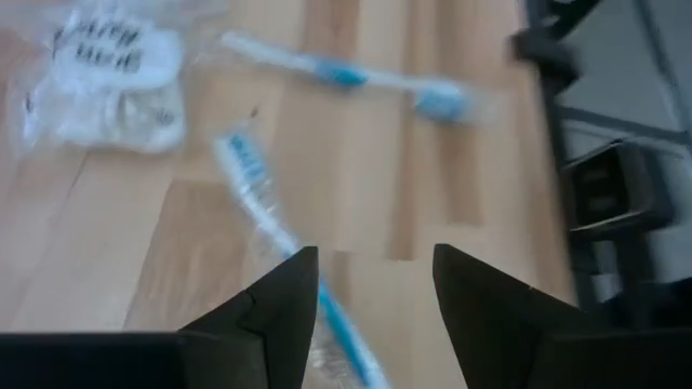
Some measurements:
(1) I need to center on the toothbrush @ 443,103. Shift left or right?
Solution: Right, no doubt.
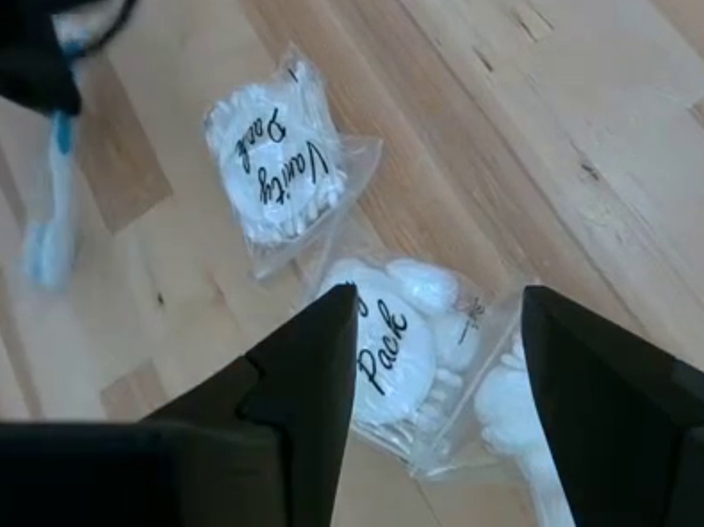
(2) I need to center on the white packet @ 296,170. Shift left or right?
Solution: Left, no doubt.
